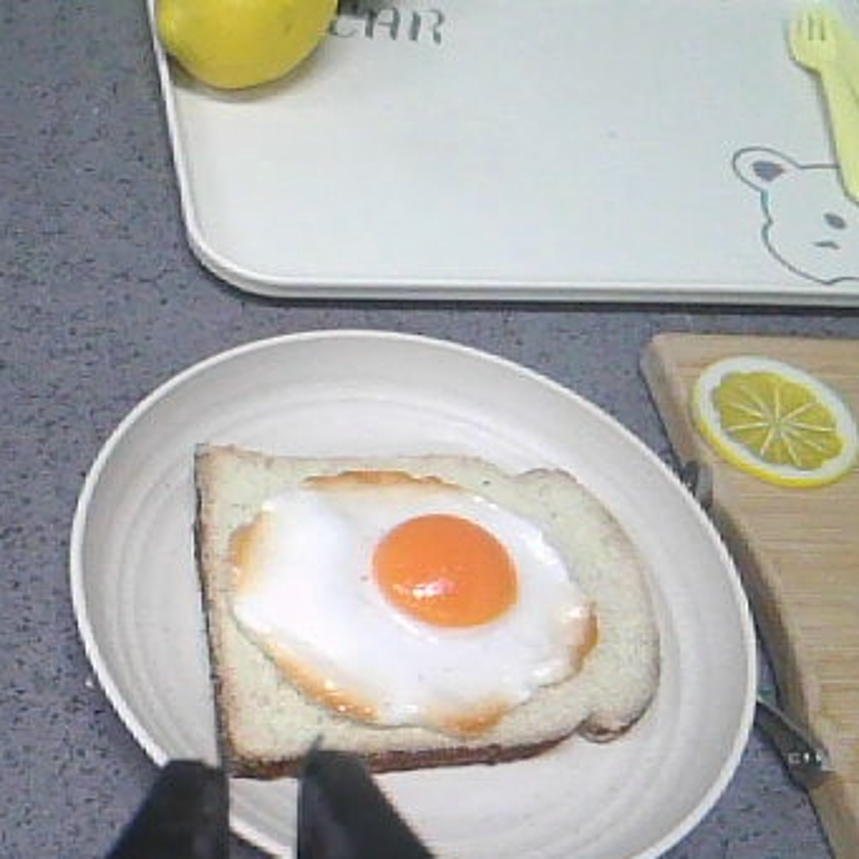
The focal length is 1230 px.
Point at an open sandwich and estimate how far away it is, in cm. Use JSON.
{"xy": [421, 605], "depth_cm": 34.5}
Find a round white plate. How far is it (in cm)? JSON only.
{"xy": [144, 530], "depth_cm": 36.9}
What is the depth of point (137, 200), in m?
0.474
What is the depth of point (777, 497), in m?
0.410
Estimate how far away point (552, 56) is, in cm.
58.1
